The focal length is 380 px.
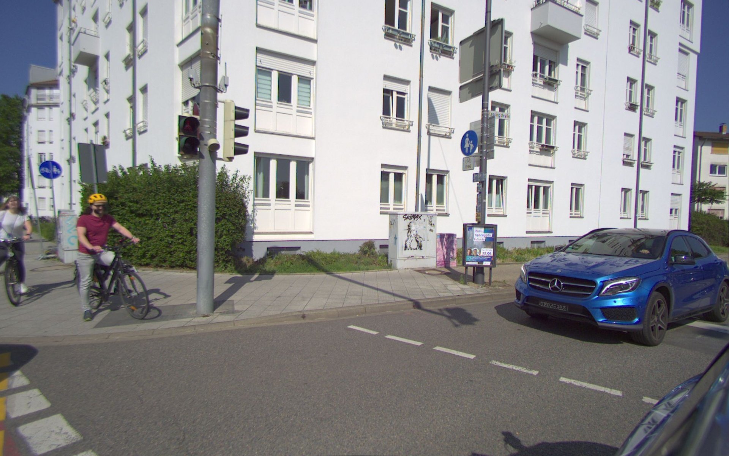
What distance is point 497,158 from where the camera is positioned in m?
15.1

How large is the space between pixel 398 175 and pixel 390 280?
560 centimetres

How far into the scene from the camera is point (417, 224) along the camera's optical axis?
10336 millimetres

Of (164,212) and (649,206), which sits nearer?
(164,212)

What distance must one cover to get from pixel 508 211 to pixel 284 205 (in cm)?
944

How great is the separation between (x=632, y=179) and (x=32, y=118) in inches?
2558

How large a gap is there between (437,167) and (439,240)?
3.73 metres

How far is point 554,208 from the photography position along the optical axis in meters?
17.0

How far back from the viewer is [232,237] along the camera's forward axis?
9130 millimetres

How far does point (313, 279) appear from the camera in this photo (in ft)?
27.4

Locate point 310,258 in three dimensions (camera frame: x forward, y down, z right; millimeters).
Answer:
(9823, 886, -1296)

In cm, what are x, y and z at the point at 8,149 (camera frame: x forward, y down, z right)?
(6027, -1133, -5610)

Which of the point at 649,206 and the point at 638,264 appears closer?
the point at 638,264

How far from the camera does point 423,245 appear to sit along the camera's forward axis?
34.2ft

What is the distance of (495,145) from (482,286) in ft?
27.7

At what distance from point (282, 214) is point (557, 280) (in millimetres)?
7836

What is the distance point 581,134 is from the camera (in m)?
18.5

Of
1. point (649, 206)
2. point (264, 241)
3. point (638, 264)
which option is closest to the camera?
point (638, 264)

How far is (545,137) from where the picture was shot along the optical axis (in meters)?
16.7

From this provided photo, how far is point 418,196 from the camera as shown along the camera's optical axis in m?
13.0

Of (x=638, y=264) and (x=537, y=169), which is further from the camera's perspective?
(x=537, y=169)

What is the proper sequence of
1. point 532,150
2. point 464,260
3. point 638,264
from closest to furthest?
point 638,264, point 464,260, point 532,150

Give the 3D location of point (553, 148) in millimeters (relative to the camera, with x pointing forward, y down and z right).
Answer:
(16883, -3218, 8664)
